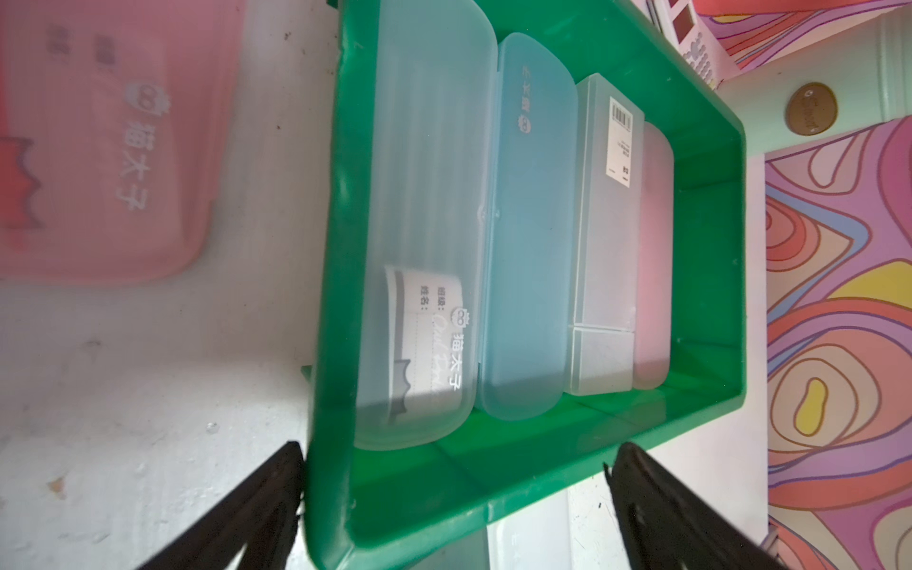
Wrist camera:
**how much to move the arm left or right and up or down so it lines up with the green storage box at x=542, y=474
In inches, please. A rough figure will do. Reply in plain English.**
Roughly 1 in to the right and 2 in down.

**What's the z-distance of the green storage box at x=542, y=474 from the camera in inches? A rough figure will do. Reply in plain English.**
Looks like 5 in.

